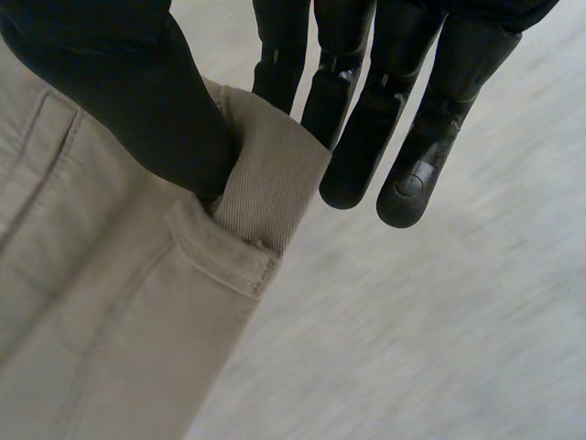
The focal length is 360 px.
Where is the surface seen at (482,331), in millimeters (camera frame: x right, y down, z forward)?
(234, 138, 433)

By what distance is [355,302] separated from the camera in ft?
1.43

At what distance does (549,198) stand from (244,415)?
1.512 feet

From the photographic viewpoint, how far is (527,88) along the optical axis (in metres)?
0.47

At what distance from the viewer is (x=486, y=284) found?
0.44 metres

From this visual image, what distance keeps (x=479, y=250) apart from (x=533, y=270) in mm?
71

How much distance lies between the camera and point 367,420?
1.376ft

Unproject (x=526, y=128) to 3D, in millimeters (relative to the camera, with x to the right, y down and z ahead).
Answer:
(306, -114, 461)

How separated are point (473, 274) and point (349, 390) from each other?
20.6cm

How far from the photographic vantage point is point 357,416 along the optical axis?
16.53 inches

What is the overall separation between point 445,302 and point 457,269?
42 mm

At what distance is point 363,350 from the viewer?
42.9 centimetres

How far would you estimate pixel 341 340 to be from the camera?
43.1cm

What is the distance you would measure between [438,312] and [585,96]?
342mm

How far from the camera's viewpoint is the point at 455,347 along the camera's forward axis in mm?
430

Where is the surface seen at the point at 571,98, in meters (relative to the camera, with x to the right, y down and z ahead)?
(0.367, -0.154, 0.465)

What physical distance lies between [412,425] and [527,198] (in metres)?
0.31

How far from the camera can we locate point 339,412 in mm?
420
